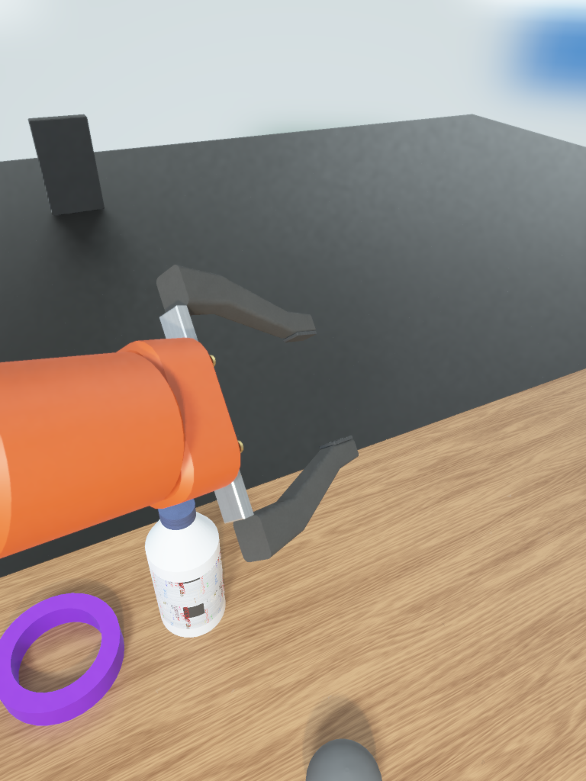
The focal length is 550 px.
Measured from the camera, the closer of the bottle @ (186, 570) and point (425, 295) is the bottle @ (186, 570).
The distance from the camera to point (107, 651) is 0.484 m.
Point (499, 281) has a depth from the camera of 2.573 m.
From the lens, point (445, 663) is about 0.505 m away.
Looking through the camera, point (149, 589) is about 0.560 m away.
